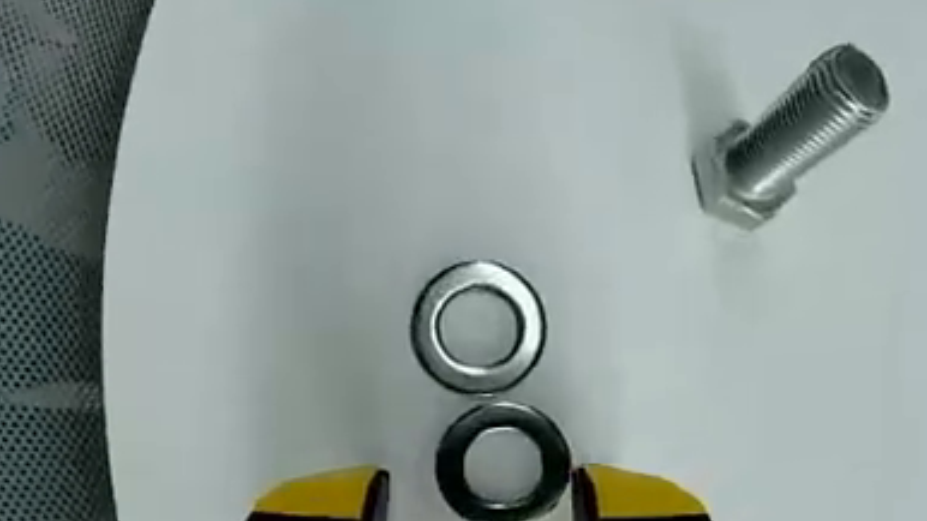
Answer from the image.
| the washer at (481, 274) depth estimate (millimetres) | 140 |
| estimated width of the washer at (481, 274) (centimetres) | 4 |
